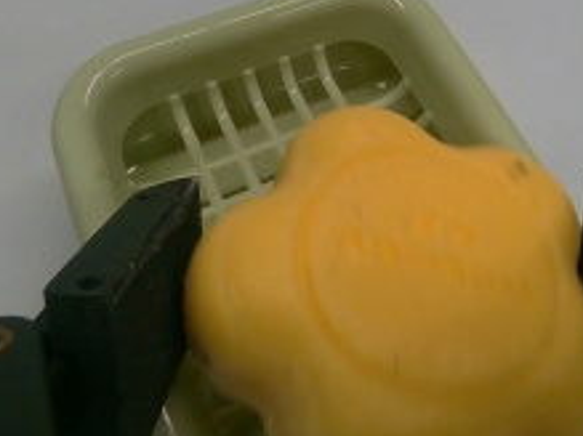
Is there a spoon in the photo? No, there isn't one.
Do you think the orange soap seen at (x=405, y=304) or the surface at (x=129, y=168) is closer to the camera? The orange soap seen at (x=405, y=304)
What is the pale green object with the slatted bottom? It looks like a soap dish with a draining grid.
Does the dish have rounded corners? Yes, it does.
